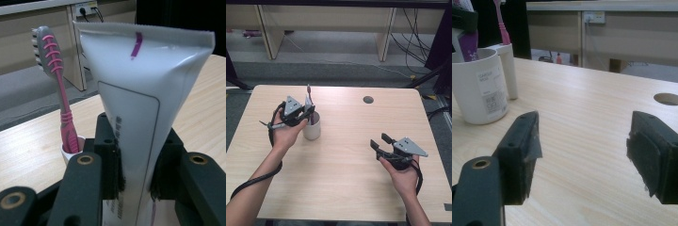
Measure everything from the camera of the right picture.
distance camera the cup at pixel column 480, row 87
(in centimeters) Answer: 27.7 centimeters
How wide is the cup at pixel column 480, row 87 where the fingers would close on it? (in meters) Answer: 0.073 meters
